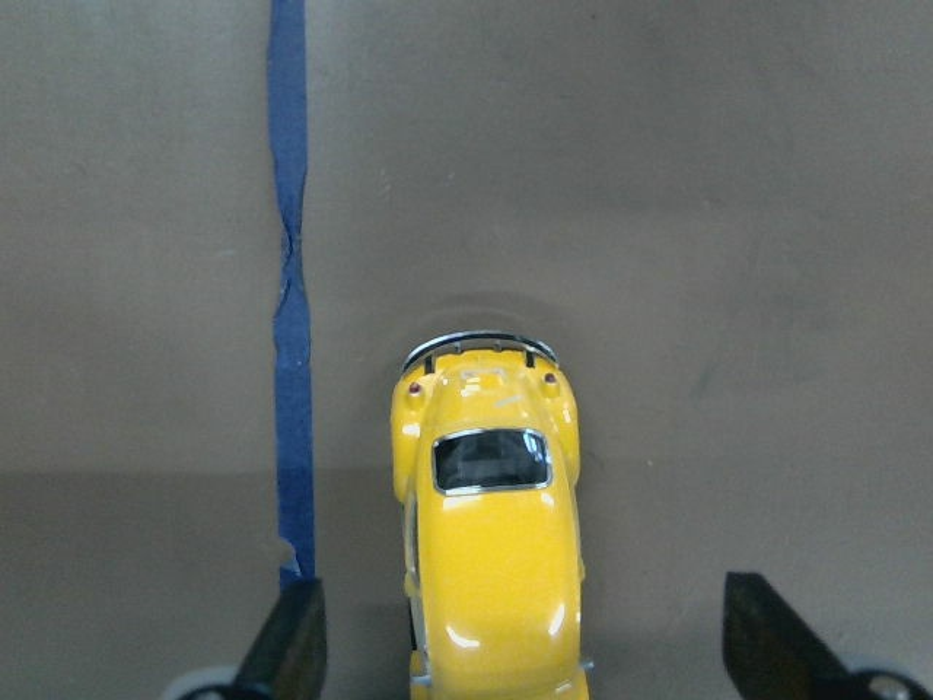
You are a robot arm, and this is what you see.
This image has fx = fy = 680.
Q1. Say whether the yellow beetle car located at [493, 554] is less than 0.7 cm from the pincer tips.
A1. no

